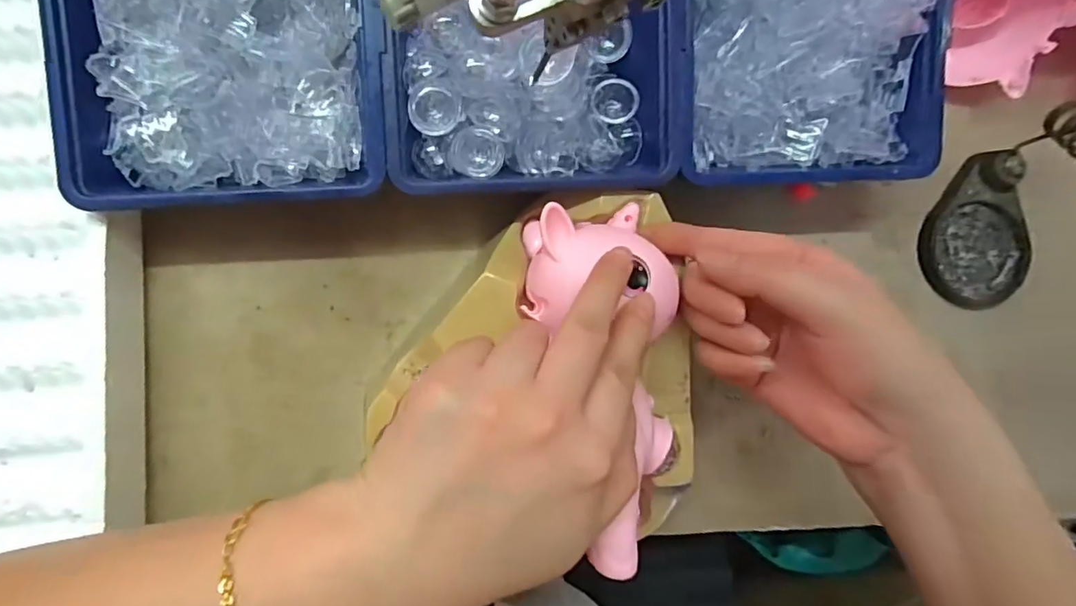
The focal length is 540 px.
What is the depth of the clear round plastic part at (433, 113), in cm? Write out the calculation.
Edges: (407, 114), (464, 114)
Real size ≈ 2.8 cm
Size in pixels = 464 - 407 = 57 px
Depth = focal length × real size / size in pixels = 540 × 2.8 / 57 = 26.5 cm
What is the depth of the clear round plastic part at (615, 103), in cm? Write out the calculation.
Edges: (591, 100), (640, 100)
Real size ≈ 2.6 cm
Size in pixels = 640 - 591 = 49 px
Depth = focal length × real size / size in pixels = 540 × 2.6 / 49 = 28.7 cm
